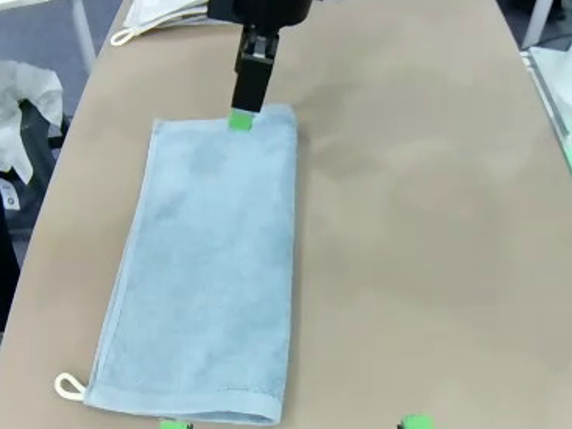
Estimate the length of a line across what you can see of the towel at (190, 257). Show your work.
Real size ≈ 16.8 cm
Endpoints: (125, 251), (294, 269)
Size in pixels = sqrt((294 - 125)^2 + (269 - 251)^2) = 170 px
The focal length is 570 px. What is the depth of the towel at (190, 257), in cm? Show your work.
Distance = focal length * real size / size in pixels = 570 * 16.8 / 170 = 56.3 cm
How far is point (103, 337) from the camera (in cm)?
49.4
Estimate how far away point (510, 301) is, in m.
0.518
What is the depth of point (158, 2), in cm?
74.4
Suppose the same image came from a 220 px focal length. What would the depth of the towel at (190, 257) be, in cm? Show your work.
Distance = focal length * real size / size in pixels = 220 * 16.8 / 170 = 21.7 cm
